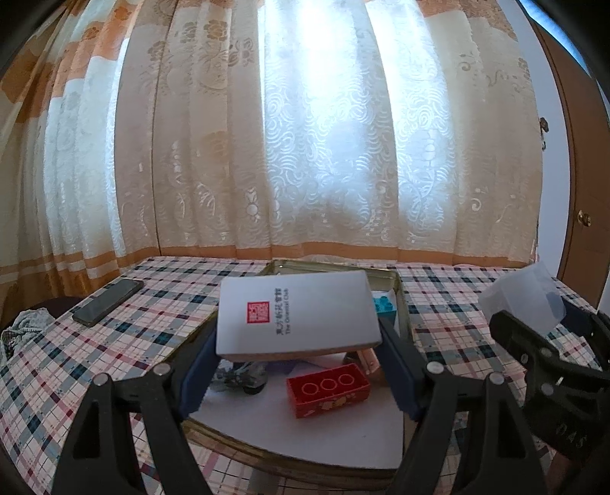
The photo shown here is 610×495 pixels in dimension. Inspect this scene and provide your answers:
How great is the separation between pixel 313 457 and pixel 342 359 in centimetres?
9.8

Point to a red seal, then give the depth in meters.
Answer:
(258, 312), 0.106 meters

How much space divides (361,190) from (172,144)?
44.0cm

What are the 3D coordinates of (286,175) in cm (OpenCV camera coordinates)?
(-2.4, -16.9, 44.2)

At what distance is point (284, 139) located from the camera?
1.349ft

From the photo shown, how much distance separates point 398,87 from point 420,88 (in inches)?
1.93

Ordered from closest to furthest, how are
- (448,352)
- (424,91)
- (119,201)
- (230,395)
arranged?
(230,395) < (448,352) < (424,91) < (119,201)

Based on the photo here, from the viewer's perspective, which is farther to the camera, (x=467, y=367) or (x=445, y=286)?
(x=445, y=286)

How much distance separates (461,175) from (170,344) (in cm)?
61.9

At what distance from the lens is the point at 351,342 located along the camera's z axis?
0.10 meters

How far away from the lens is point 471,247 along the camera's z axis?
453mm

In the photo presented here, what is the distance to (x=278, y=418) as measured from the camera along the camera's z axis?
15.7cm

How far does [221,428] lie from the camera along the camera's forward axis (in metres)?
0.14

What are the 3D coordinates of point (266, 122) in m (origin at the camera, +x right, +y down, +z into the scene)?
(-0.063, -0.271, 0.395)

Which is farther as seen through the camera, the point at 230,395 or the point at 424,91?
the point at 424,91

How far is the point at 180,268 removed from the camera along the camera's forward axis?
0.48m

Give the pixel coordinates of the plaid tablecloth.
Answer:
(46,381)

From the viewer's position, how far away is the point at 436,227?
0.45m

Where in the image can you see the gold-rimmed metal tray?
(290, 463)

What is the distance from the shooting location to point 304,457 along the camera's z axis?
0.12 meters
